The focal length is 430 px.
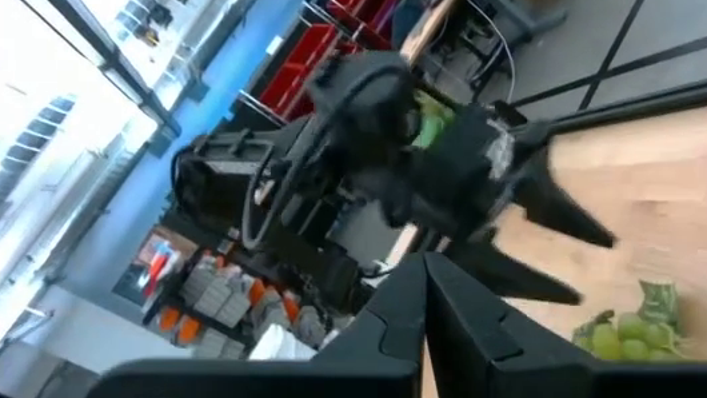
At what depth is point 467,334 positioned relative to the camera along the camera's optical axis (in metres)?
0.066

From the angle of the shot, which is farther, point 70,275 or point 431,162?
point 70,275

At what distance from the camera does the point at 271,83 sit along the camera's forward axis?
4.347 m

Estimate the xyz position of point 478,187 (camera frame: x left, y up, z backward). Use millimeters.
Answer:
(-89, 8, -301)

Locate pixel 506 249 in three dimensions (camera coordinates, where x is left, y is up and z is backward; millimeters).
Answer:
(-209, -68, -577)

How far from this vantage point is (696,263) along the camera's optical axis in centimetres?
33.6

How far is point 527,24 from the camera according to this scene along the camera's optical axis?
3074 mm

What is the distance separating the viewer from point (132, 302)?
4.333 meters

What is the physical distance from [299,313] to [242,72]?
258.4 cm

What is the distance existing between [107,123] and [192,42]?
3.565ft

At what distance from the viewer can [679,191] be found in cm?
38.6

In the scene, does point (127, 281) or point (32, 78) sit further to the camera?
point (127, 281)

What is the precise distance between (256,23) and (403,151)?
4.634 metres

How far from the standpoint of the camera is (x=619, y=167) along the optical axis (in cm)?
47.1

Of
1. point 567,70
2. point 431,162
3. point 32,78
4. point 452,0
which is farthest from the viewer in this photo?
point 32,78

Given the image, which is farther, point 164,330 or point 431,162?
point 164,330

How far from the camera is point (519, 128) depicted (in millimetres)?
383

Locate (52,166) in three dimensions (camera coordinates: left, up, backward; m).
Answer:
(2.490, 0.272, -3.703)

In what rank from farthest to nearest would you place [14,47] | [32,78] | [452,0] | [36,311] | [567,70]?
[36,311] → [32,78] → [14,47] → [452,0] → [567,70]

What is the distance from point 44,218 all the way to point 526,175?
4441 mm

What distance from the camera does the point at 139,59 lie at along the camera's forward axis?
3.906m

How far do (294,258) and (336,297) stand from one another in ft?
0.321

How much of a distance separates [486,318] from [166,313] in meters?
2.725
